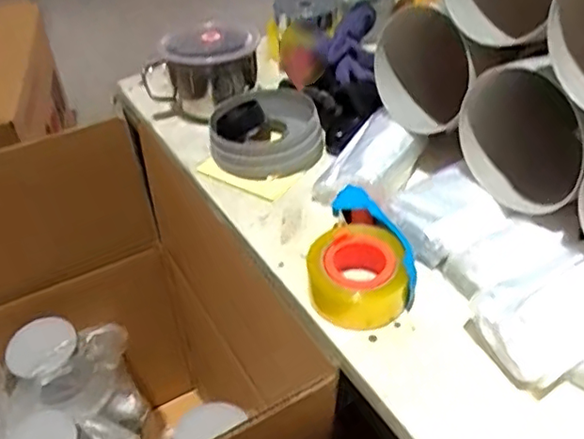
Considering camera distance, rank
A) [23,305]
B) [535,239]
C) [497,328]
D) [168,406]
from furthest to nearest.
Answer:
[168,406], [23,305], [535,239], [497,328]

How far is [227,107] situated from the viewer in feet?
2.700

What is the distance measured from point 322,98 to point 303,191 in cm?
14.3

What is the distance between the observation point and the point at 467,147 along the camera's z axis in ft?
2.265

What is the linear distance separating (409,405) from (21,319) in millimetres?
621

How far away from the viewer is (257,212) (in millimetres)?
737

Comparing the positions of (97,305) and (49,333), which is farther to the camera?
(97,305)

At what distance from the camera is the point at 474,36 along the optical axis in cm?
66.8

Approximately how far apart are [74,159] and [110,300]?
285 mm

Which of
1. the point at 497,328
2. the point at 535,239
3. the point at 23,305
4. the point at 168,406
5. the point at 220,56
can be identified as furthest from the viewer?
the point at 168,406

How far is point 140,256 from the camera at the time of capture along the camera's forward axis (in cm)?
94.9

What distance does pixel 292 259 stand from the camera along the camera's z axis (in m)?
0.719

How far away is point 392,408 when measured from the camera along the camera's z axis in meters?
0.561

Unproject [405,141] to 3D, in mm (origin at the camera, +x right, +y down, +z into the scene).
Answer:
(143, -98, 762)

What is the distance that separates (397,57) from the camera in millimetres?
804

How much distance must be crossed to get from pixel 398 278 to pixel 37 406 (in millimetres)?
536

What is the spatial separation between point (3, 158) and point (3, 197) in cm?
6.3

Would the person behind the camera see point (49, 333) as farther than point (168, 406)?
No

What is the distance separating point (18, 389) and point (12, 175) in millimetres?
295

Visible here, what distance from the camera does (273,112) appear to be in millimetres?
839

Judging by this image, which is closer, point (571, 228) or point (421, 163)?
point (571, 228)

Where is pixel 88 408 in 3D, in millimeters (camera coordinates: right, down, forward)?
(-290, 269, 863)

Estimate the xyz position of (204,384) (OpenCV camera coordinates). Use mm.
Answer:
(-175, 330, 1212)
